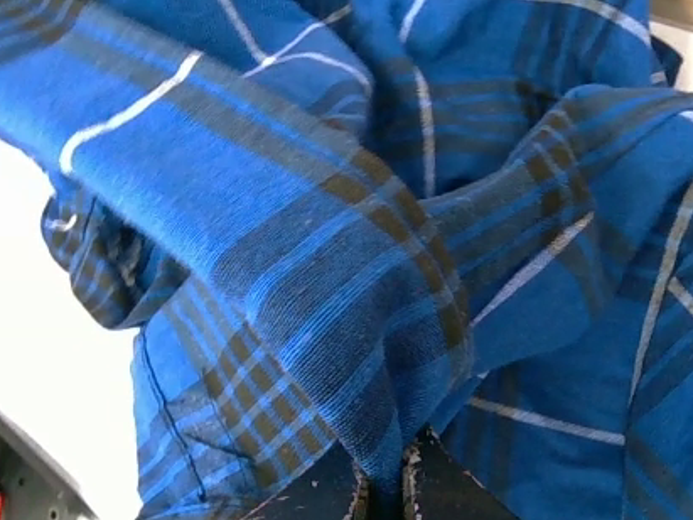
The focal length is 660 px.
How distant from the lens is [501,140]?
0.223 m

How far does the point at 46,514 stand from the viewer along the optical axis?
0.421 m

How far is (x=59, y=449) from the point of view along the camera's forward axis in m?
0.439

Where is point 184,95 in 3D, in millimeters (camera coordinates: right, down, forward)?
(-32, -32, 137)

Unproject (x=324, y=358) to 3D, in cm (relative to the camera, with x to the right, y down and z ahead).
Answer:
(-0.3, 1.6, 10.3)

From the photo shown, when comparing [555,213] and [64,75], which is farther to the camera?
[555,213]

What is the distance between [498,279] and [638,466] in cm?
7.3

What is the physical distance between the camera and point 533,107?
235 millimetres

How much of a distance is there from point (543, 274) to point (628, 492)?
0.072 metres

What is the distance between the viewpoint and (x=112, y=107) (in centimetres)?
13.9

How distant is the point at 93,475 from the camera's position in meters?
0.417

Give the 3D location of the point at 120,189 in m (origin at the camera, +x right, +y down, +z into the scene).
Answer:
(-0.042, -0.013, 0.128)

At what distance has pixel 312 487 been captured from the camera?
92mm

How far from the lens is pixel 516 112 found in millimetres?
232

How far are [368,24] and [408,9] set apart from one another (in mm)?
15

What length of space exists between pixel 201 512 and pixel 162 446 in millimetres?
24

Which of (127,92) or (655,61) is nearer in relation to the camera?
(127,92)

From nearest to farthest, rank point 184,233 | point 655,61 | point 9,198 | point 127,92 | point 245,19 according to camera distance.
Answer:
point 184,233
point 127,92
point 245,19
point 655,61
point 9,198

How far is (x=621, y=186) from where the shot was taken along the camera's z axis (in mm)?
190

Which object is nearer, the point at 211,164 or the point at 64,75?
the point at 211,164

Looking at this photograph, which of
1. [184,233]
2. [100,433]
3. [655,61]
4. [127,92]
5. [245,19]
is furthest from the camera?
[100,433]

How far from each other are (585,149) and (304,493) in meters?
0.144
